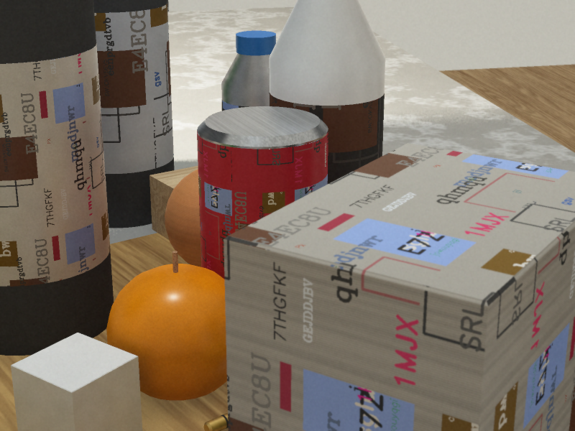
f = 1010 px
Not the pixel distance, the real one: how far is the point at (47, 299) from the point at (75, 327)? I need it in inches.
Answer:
0.9 inches
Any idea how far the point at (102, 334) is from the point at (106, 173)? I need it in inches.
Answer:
6.7 inches
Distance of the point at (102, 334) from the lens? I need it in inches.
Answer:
21.7 inches
